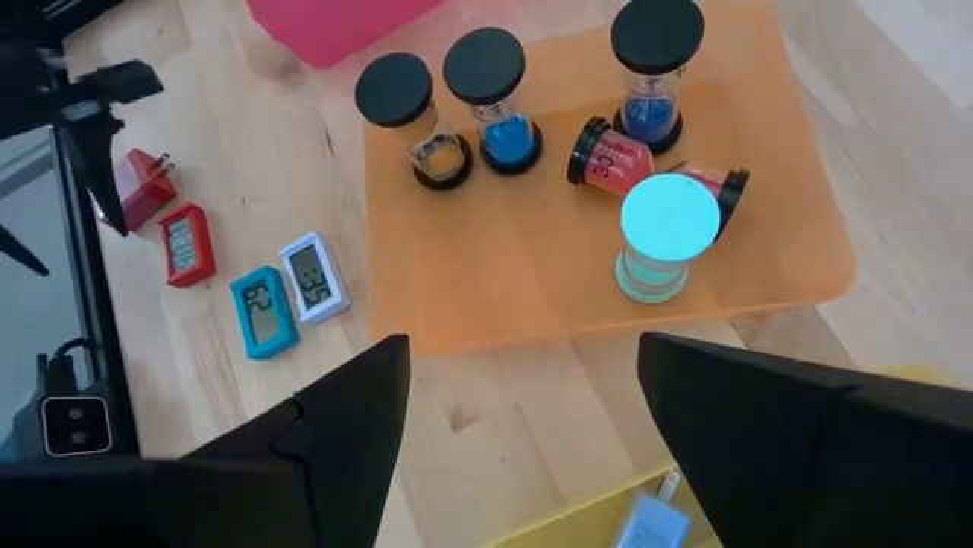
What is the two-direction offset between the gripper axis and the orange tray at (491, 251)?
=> left 0.005 meters / down 0.055 meters
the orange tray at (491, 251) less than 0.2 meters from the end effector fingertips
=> no
